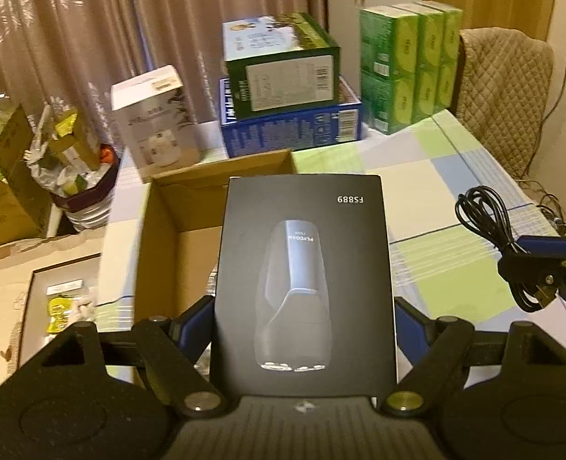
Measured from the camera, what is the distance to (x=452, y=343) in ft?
0.26

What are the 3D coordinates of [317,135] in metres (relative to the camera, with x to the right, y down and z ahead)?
(0.067, -0.189, 0.666)

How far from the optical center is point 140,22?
1.21 meters

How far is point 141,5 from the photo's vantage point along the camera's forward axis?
3.744 feet

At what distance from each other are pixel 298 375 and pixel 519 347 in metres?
0.08

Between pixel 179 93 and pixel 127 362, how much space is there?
0.57 meters

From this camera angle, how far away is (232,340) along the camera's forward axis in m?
0.13

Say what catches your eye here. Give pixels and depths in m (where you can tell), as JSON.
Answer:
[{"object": "white box", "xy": [153, 119], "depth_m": 0.577}, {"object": "black shaver box", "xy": [304, 267], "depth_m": 0.139}, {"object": "quilted chair", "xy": [502, 91], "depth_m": 0.793}, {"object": "open cardboard box", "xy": [174, 221], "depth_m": 0.549}, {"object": "cable", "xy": [499, 240]}, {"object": "blue box", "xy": [288, 132], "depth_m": 0.650}]

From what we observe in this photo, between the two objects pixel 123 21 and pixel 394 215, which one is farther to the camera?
pixel 123 21

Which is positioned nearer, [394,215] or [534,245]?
[534,245]

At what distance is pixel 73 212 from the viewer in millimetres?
1092

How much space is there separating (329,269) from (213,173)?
0.38m

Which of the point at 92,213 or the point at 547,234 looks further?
the point at 92,213

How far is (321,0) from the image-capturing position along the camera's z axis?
4.206 ft

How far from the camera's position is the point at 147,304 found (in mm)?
373

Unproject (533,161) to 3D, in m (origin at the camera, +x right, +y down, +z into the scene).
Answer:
(0.899, -0.242, 0.985)

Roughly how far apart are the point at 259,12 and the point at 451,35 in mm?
1009

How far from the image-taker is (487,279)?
45.3 cm
